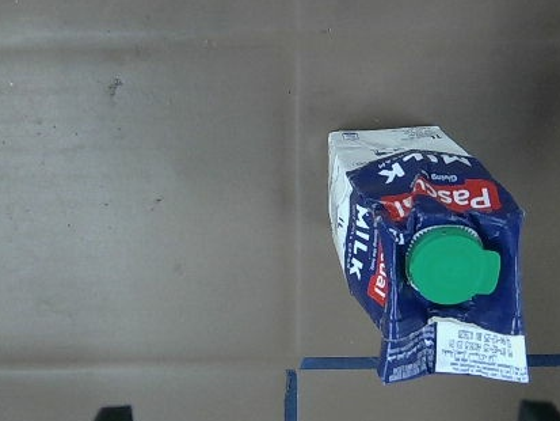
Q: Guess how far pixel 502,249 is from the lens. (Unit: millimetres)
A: 249 millimeters
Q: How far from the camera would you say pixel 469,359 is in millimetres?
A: 260 millimeters
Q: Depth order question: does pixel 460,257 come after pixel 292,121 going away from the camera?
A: No
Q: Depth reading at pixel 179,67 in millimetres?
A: 402 millimeters
